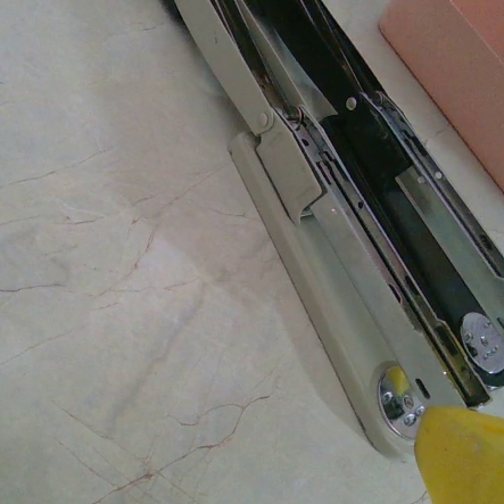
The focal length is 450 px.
How far should the end effector advance along its axis to be level with the stapler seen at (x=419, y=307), in centimetres? Format: JSON
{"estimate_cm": 7.6}
how far away is the pink tray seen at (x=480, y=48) from the camera in this shot
Answer in centimetres. Format: JSON
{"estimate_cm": 25.4}
quick check: the stapler left or right of the tool tip
Format: JSON
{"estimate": "right"}
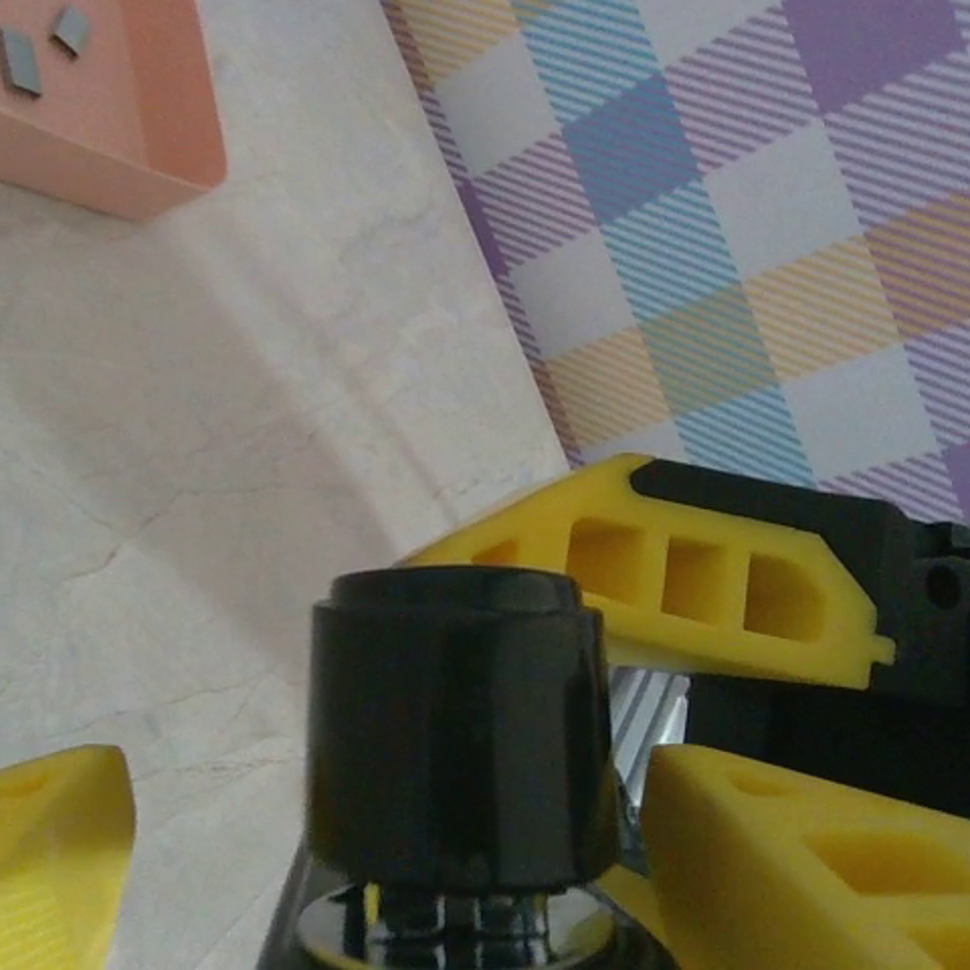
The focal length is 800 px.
How far should the end effector advance along its axis to be level with the pink tray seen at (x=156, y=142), in centimetres? Format: JSON
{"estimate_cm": 32.7}
quick check: the pink tray left or right of the tool tip
Format: JSON
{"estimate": "left"}
